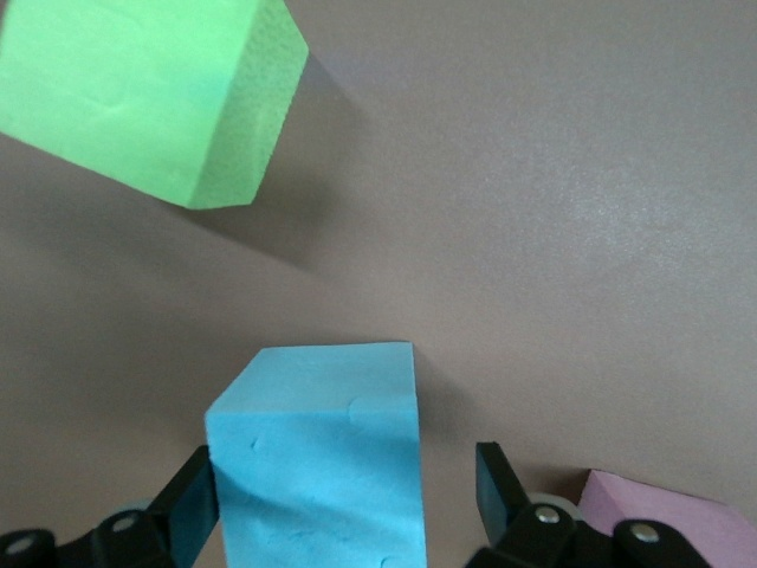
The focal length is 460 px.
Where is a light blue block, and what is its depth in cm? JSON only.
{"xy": [314, 440], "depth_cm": 12.6}
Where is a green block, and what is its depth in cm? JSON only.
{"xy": [163, 95], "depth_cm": 11.4}
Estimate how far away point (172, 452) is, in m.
0.196
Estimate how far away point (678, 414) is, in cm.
18.7
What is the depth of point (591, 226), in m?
0.174
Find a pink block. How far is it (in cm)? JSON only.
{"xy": [724, 537], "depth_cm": 17.4}
